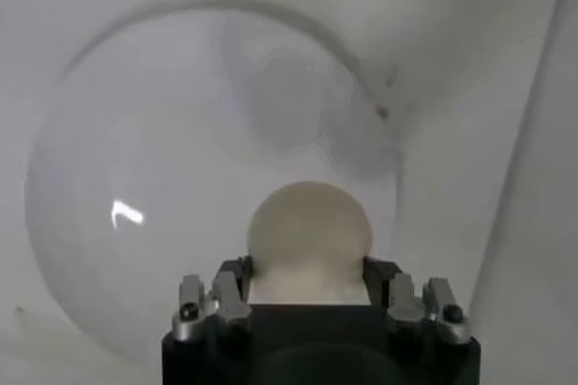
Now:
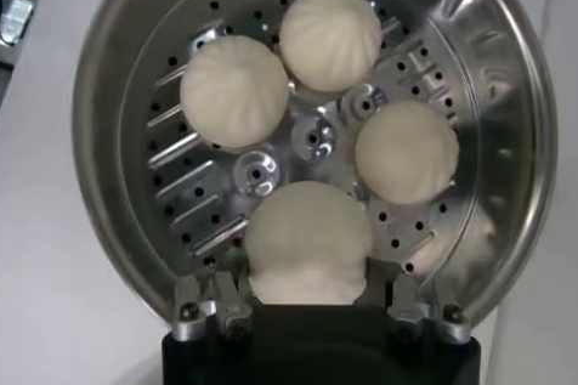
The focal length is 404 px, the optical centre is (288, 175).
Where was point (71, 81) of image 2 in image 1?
out of view
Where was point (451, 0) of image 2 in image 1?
out of view
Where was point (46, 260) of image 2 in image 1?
out of view
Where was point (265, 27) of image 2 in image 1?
out of view
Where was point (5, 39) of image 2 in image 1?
out of view
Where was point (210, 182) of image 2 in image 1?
out of view
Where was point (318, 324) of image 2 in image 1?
on the gripper
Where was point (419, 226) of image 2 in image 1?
out of view
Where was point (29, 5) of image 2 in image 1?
out of view
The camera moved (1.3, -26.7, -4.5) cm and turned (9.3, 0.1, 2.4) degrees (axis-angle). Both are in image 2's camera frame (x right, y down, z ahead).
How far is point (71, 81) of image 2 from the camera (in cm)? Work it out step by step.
In image 1: out of view, so can't triangulate
Depth by eye ≈ 43.5 cm
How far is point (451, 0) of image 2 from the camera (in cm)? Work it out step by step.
In image 1: out of view, so can't triangulate
Depth by eye ≈ 30.2 cm
